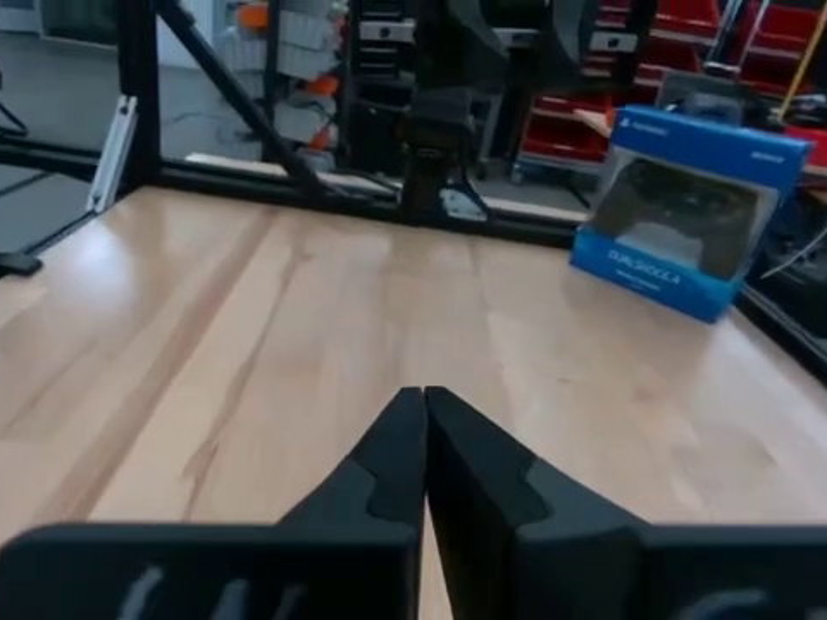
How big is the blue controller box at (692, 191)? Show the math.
Actual size ≈ 18.3 cm
Endpoints: (656, 300), (716, 123)
Apparent size = √((716 - 656)² + (300 - 123)²) = 187 px
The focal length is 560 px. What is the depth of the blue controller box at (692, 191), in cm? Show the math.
Depth = focal length × actual size / apparent size = 560 × 18.3 / 187 = 54.8 cm
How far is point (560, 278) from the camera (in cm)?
62.3
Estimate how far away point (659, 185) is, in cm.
58.1
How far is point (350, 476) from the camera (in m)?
0.07
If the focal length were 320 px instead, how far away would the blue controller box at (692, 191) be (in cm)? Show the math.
Depth = focal length × actual size / apparent size = 320 × 18.3 / 187 = 31.3 cm
